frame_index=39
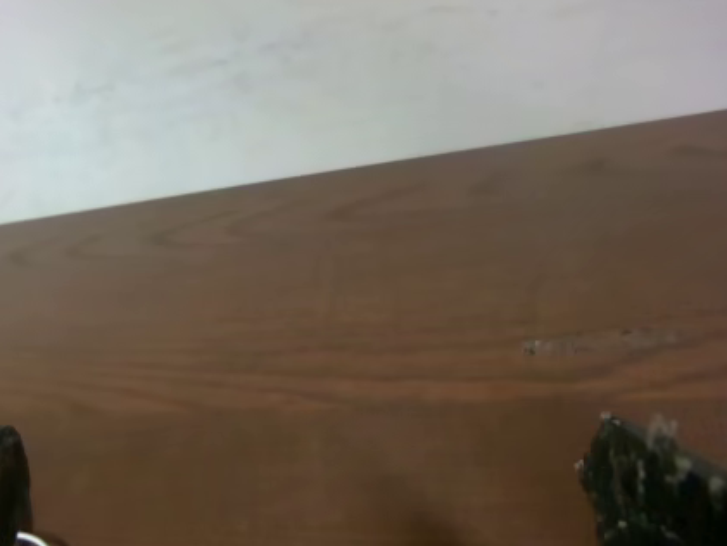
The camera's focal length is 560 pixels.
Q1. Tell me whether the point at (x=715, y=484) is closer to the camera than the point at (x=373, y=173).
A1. Yes

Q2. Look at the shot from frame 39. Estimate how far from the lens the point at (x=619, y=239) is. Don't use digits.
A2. Four hundred fifteen millimetres

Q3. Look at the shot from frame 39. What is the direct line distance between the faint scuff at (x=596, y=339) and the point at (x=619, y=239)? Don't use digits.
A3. One hundred nine millimetres

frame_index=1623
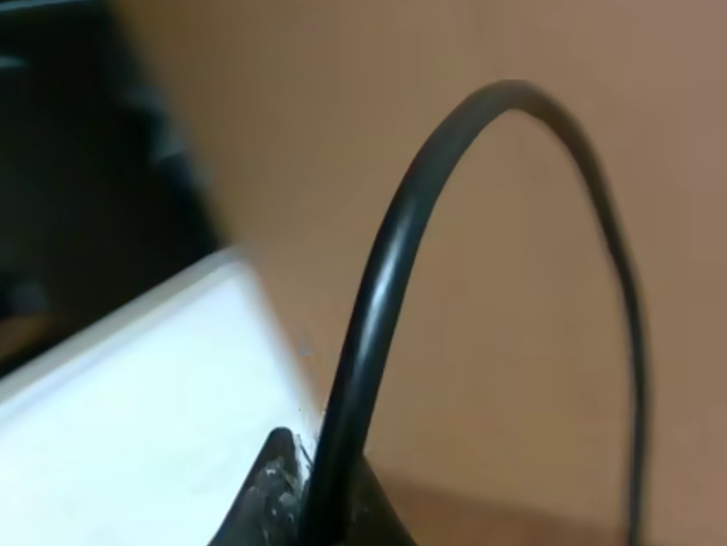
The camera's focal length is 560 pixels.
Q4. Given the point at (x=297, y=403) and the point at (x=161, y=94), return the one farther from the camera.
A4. The point at (x=297, y=403)

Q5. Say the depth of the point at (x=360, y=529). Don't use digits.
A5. Sixty-two millimetres

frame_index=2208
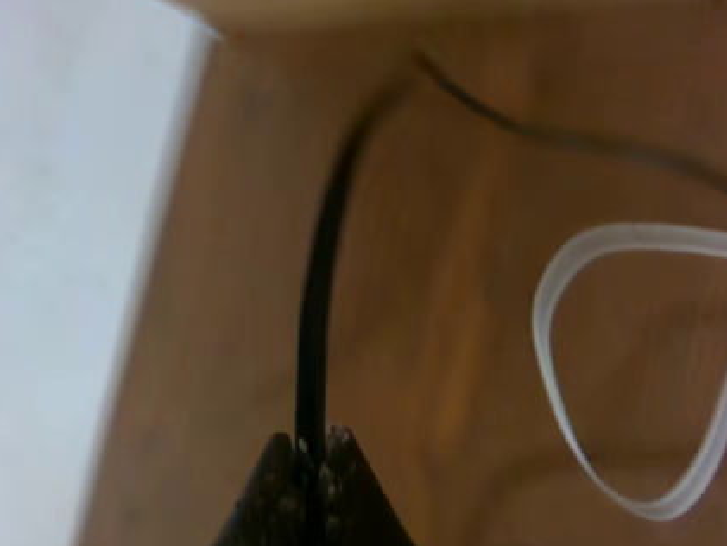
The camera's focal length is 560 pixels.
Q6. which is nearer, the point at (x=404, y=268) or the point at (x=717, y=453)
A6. The point at (x=717, y=453)

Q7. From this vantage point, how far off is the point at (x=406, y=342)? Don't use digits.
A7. Three hundred fifty-five millimetres

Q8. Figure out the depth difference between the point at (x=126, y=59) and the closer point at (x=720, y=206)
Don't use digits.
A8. Two hundred six millimetres

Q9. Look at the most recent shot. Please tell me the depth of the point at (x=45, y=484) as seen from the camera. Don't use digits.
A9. Five hundred six millimetres

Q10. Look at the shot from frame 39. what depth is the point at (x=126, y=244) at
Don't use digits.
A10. Five hundred seventy-five millimetres

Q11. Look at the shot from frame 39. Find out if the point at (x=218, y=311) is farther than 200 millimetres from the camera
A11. Yes

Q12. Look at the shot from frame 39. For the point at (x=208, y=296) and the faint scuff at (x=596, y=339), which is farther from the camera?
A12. The point at (x=208, y=296)

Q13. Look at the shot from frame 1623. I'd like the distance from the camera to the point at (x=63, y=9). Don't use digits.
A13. One thousand four hundred twenty-four millimetres

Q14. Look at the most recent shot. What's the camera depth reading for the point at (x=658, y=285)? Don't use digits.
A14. Two hundred eighty-five millimetres

